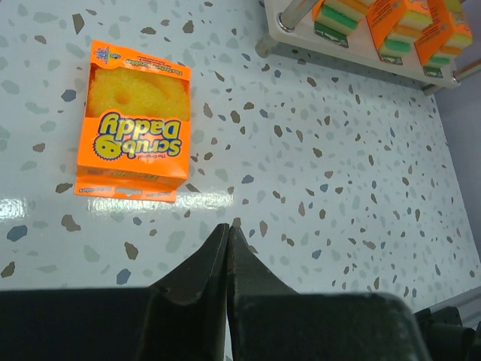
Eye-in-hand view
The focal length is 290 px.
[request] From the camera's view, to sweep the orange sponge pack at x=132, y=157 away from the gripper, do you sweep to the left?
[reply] yes
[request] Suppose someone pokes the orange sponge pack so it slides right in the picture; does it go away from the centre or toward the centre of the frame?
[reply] toward the centre
